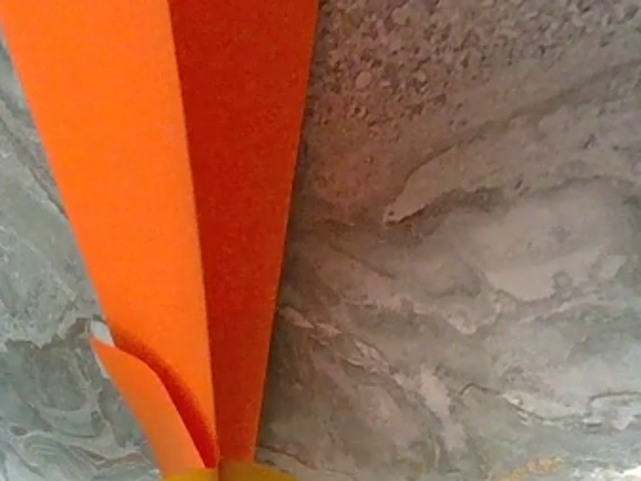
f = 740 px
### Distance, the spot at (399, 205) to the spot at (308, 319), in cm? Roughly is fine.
4

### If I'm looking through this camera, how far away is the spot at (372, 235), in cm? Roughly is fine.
13

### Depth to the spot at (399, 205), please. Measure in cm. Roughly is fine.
13

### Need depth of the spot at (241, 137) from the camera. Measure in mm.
130

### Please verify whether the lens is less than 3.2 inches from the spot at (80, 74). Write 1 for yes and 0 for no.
0

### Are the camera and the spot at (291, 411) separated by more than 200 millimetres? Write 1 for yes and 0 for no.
0

